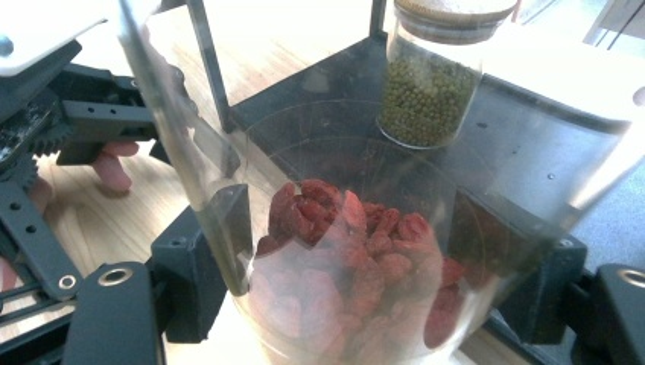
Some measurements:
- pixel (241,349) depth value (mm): 149
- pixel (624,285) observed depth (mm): 61
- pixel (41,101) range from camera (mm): 143
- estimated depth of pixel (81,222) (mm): 194
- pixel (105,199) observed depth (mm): 206
